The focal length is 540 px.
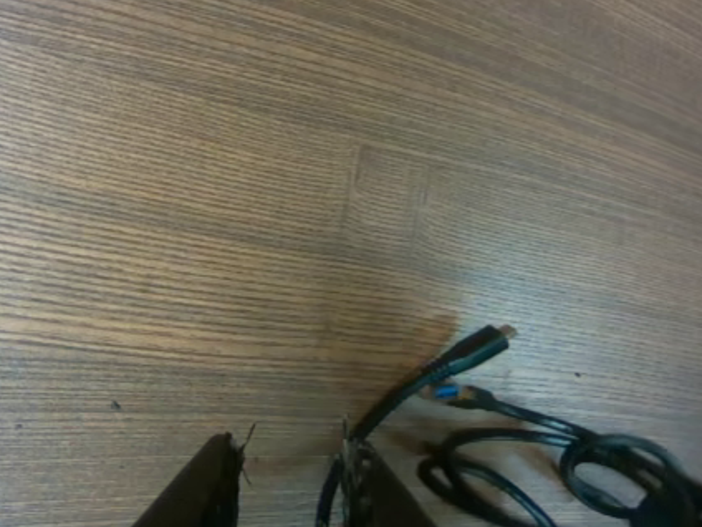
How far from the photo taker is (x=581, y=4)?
294 mm

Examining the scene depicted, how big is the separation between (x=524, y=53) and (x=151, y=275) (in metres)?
0.209

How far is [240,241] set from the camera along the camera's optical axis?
0.683 feet

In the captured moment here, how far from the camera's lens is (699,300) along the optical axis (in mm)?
346

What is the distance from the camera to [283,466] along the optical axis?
0.716 feet

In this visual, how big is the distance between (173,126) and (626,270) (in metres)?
0.255

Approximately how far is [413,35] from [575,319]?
16.7cm

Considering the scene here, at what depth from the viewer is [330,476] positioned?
0.228 meters

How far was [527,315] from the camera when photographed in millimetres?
280

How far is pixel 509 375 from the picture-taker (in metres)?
0.275

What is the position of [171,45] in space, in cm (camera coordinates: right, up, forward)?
(-6.7, 8.1, 19.4)

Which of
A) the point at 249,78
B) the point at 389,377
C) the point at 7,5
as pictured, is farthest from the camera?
the point at 389,377

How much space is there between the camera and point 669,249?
331mm

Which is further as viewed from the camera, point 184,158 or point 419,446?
point 419,446

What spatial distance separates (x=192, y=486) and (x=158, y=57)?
0.555 feet

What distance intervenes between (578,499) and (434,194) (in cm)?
18.8

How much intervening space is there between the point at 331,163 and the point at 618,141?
0.176m

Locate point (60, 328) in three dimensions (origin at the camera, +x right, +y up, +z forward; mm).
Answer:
(-101, -23, 177)

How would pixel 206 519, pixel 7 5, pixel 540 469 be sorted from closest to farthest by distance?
pixel 206 519 → pixel 7 5 → pixel 540 469

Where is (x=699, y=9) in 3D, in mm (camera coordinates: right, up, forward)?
(205, 150, 340)

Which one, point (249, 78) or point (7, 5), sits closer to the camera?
point (7, 5)

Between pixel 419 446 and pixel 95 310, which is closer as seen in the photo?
pixel 95 310

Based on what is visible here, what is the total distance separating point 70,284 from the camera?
0.587ft
